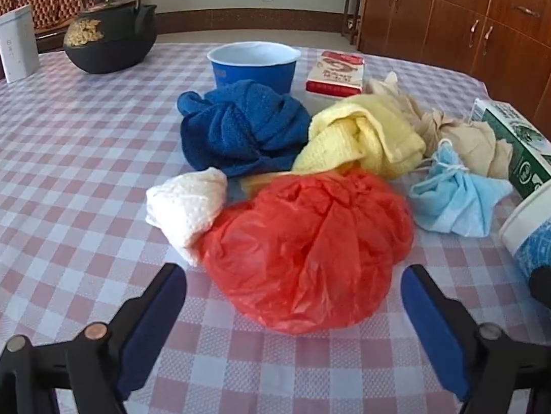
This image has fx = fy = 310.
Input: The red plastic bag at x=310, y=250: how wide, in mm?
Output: 66
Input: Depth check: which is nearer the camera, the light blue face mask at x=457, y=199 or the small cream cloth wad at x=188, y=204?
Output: small cream cloth wad
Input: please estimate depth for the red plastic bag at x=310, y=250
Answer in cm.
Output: 11.4
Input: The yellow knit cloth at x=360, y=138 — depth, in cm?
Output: 17.3
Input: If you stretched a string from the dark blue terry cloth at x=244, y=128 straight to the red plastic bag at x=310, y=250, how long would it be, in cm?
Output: 11.3
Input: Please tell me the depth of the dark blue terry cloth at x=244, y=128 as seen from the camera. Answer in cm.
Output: 20.1
